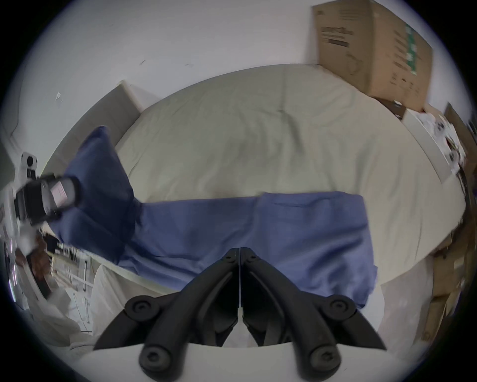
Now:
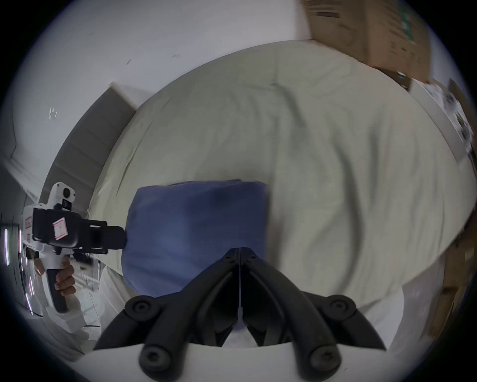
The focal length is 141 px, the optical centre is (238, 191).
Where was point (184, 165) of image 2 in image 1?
[192, 177]
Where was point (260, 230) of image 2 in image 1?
[260, 240]
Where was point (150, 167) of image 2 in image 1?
[156, 174]
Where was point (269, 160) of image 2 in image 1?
[270, 182]
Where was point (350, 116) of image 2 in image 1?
[344, 147]
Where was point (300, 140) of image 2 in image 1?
[298, 166]
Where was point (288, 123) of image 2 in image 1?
[289, 150]
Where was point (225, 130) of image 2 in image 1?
[233, 149]
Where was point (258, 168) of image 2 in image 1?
[260, 188]
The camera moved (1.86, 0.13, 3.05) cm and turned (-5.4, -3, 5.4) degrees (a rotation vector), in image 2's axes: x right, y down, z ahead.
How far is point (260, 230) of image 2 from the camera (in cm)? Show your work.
In image 1: (260, 240)
Lens distortion: small
With the camera's turn undone = (260, 240) rotated by (5.4, 3, -5.4) degrees = (271, 223)
Parallax in x = 271 - 260 = 11 px
Pixels from centre = 271 - 238 = 33 px
Depth = (focal length * move right - pixels from centre * move ahead) / parallax = (141 * 1.86 - 33 * 3.05) / 11 = (262.26 - 100.65) / 11 = 161.61 / 11 = 14.7 cm
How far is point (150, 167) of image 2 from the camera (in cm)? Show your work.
In image 1: (156, 174)
Lens distortion: too large to triangulate
Depth ≈ 30.9 cm
